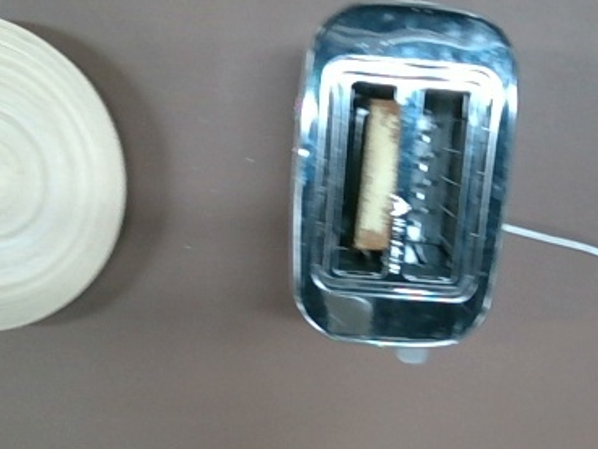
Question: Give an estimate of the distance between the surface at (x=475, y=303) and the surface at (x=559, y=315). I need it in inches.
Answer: Approx. 8.9 inches

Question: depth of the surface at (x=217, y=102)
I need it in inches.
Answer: Approx. 25.0 inches

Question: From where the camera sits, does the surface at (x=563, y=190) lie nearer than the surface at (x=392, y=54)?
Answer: No

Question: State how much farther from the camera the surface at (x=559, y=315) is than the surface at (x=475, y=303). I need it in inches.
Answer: Approx. 6.8 inches

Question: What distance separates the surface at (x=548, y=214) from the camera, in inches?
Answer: Approx. 24.2 inches

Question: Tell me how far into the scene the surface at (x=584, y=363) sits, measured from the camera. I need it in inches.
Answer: Approx. 25.0 inches

